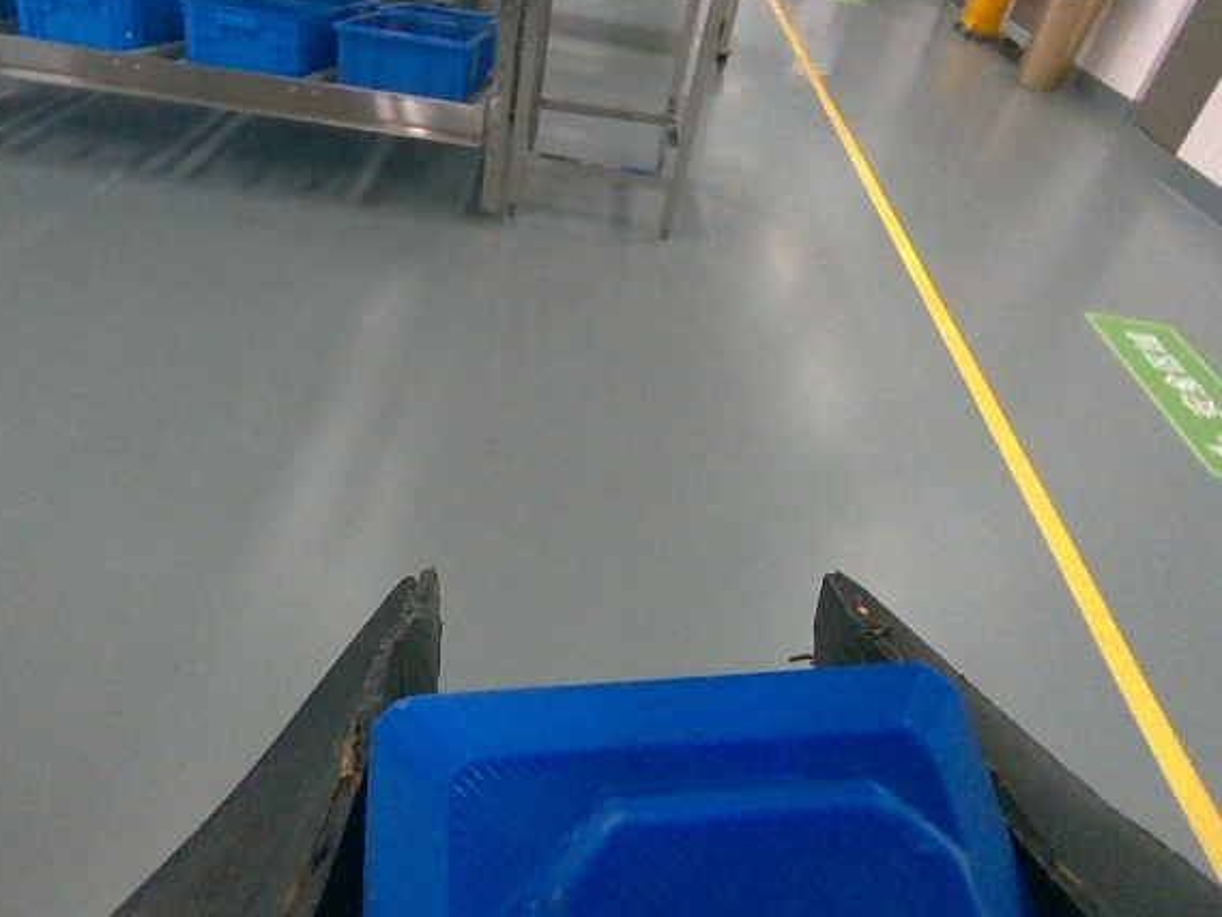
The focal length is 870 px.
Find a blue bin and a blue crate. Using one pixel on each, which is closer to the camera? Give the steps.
Blue bin: pixel (808, 793), depth ≈ 6.1 cm
Blue crate: pixel (394, 48), depth ≈ 218.3 cm
Compare the depths: 6.1 < 218.3
Closer: blue bin
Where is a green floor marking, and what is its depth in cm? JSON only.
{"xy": [1158, 357], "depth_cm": 238.3}
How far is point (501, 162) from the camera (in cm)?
244.0
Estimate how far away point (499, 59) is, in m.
2.268
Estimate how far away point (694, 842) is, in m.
0.058
